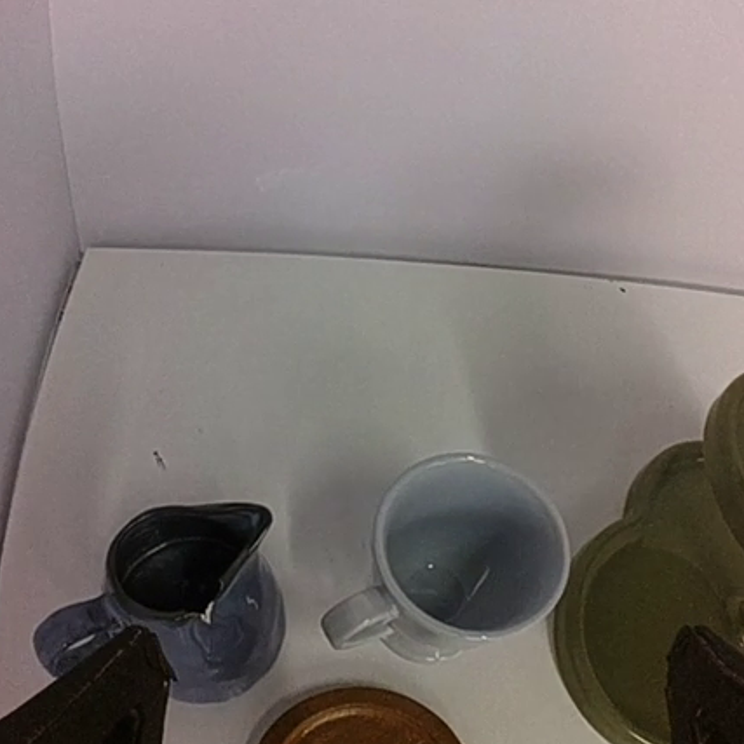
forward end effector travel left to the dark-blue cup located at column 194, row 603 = 0.090 meters
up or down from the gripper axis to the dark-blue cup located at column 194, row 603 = down
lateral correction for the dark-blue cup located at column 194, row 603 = 0.091 meters to the left
